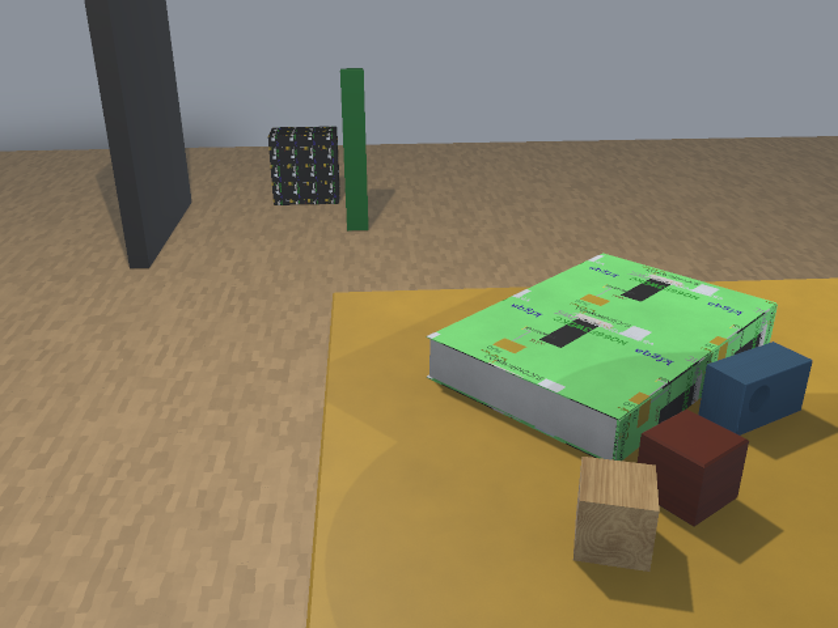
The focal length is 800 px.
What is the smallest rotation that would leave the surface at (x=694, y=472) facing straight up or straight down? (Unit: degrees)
About 90°
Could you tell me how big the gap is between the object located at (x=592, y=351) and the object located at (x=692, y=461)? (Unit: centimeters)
About 2.3 centimetres
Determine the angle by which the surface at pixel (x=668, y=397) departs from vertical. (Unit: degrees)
About 0°
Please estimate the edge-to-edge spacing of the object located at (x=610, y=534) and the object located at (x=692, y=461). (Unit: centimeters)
About 1.7 centimetres
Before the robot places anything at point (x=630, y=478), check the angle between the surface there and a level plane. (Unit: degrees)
About 0°
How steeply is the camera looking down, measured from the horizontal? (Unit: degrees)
About 25°
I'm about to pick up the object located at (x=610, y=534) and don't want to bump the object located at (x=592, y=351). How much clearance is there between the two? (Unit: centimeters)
About 5.0 centimetres
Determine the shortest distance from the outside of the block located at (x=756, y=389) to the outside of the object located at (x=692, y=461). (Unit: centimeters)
About 5.7 centimetres
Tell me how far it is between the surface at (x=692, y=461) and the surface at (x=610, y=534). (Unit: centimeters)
About 6.5 centimetres
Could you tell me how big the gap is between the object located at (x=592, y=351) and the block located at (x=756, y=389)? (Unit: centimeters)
About 1.0 centimetres
